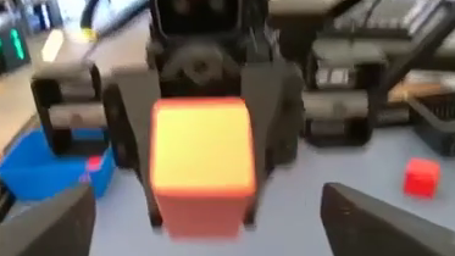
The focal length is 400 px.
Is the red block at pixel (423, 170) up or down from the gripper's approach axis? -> Down.
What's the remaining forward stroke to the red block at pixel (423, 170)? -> 305 millimetres.
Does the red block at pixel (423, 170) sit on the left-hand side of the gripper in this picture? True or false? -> False.
